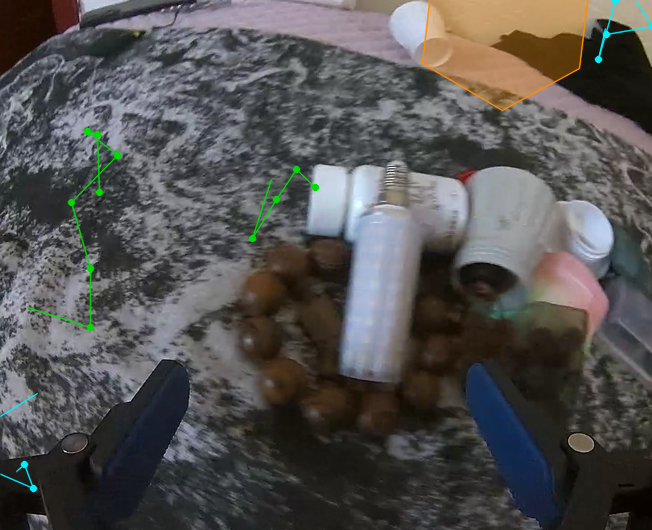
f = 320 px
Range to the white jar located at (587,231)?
0.196 m

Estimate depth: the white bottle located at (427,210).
0.166 m

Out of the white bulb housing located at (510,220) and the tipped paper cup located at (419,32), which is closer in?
the white bulb housing

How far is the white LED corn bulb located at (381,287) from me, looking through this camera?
0.138 m

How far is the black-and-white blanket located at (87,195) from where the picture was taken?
0.175 m

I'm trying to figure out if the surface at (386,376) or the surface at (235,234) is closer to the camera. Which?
the surface at (386,376)

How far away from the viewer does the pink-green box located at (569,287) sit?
0.174 m

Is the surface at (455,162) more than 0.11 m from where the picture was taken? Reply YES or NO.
YES

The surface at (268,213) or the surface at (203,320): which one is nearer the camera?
the surface at (203,320)

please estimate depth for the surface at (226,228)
0.177 m

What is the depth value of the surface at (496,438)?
0.084 m

